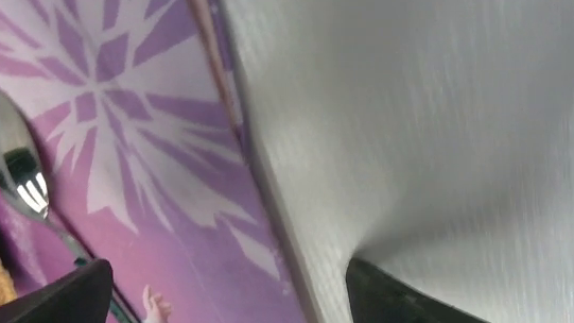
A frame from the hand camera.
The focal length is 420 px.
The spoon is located 11.6 cm from the end effector's fingertips.
